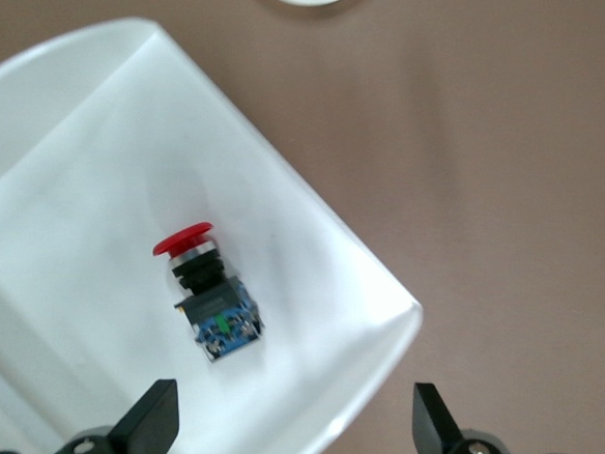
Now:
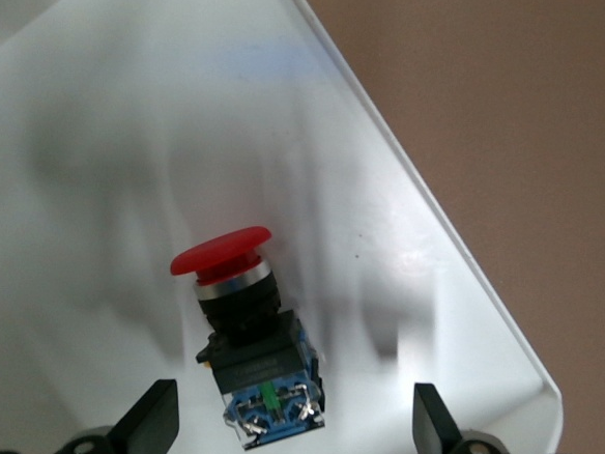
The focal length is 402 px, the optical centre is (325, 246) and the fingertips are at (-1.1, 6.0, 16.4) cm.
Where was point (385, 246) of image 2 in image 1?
[291, 228]
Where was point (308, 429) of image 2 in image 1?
[249, 341]
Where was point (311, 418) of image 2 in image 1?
[250, 335]
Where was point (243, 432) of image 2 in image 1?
[210, 352]
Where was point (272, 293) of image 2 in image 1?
[216, 259]
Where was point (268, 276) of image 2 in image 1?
[214, 249]
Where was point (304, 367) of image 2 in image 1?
[240, 301]
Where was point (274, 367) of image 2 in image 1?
[221, 303]
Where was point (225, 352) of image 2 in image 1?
[191, 299]
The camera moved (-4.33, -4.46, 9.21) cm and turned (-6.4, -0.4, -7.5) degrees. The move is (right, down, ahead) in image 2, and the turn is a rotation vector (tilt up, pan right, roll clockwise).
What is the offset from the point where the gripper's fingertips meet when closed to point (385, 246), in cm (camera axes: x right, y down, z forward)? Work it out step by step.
Same point in image 1: (291, 228)
Lens distortion: small
Corrected for the turn = (291, 228) rotated by (6.4, 0.4, 7.5) degrees = (299, 179)
Parallax in x = 299 - 385 = -86 px
Pixels from centre = 299 - 325 = -26 px
Depth = (focal length * move right - pixels from centre * move ahead) / parallax = (402 * (-4.33) - (-26) * 9.21) / (-86) = (-1740.66 - (-239.46)) / (-86) = -1501.2 / (-86) = 17.5 cm
Right of the camera = (x - centre x) * depth / focal length = (385 - 325) * 17.5 / 402 = 2.6 cm
Down from the camera = (y - centre y) * depth / focal length = (246 - 246) * 17.5 / 402 = 0.0 cm
Offset = (right, down, depth) - fingertips = (2.6, 0.0, 17.5) - (-1.1, 6.0, 16.4) = (3.7, -6.0, 1.1) cm
Would closing now pinch that exact spot? no
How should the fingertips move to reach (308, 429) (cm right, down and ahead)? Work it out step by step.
Same point in image 1: (249, 341)
Lens distortion: small
Corrected for the turn = (249, 341) rotated by (6.4, 0.4, 7.5) degrees = (245, 284)
Parallax in y = 284 - 429 = -145 px
Pixels from centre = 284 - 246 = 38 px
Depth = (focal length * move down - pixels from centre * move ahead) / parallax = (402 * (-4.46) - 38 * 9.21) / (-145) = (-1792.92 - 349.98) / (-145) = -2142.9 / (-145) = 14.8 cm
Right of the camera = (x - centre x) * depth / focal length = (308 - 325) * 14.8 / 402 = -0.6 cm
Down from the camera = (y - centre y) * depth / focal length = (429 - 246) * 14.8 / 402 = 6.7 cm
Offset = (right, down, depth) - fingertips = (-0.6, 6.7, 14.8) - (-1.1, 6.0, 16.4) = (0.5, 0.7, -1.6) cm
Would closing now pinch that exact spot? yes
